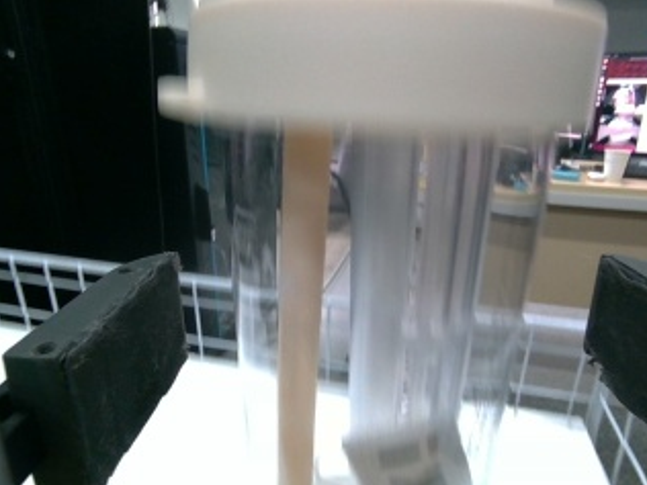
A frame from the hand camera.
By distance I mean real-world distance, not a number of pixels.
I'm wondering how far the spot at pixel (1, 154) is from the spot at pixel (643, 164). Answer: ~2.06 m
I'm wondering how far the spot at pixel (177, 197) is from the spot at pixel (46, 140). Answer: ~0.38 m
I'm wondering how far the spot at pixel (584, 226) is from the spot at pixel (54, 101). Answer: ~1.60 m
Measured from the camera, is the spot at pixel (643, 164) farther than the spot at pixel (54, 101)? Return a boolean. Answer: true
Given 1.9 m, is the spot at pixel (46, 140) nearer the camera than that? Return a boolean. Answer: true
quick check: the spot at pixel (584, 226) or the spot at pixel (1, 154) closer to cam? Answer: the spot at pixel (1, 154)
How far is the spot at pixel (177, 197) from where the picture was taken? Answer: ~1.45 m
